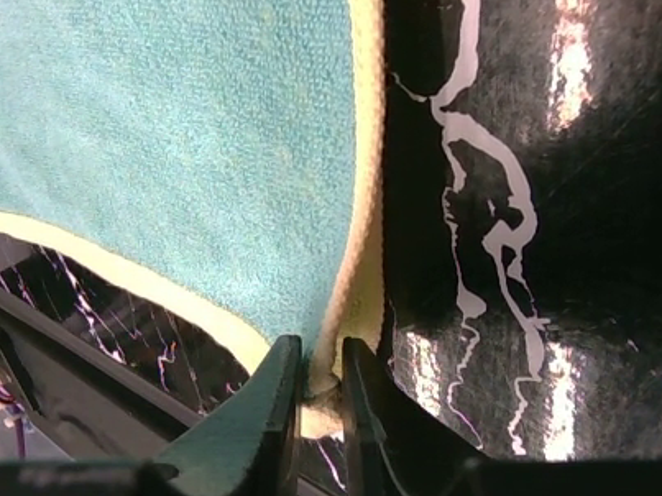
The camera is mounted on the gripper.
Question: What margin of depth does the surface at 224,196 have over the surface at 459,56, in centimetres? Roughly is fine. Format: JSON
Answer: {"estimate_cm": 5}

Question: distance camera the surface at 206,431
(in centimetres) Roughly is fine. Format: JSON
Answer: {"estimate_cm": 9}

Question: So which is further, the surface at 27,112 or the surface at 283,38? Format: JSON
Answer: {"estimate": "surface at 27,112"}

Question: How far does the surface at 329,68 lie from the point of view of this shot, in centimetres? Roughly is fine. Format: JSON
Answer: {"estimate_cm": 12}

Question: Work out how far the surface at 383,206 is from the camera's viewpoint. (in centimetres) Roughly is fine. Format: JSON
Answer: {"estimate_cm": 14}

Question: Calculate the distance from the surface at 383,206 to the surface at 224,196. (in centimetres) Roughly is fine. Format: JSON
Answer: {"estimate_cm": 5}

